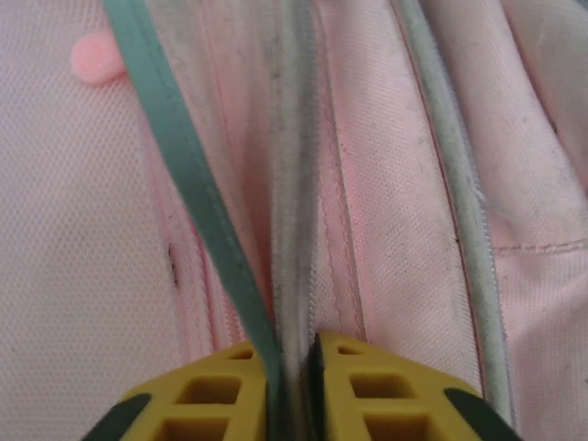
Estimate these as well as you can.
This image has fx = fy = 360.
Q: In three-dimensional space, how far apart are point (403, 360) and point (236, 367)? Report lengths in cm. Roughly is fine.
A: 3 centimeters
Q: In three-dimensional space, how far apart are point (289, 356) and point (520, 361)? Report lengths in cm. Roughly is fine.
A: 7 centimeters
Q: In three-dimensional space, how far apart are point (376, 363) and point (107, 266)? Report lengths in cm. Roughly is fine.
A: 7 centimeters
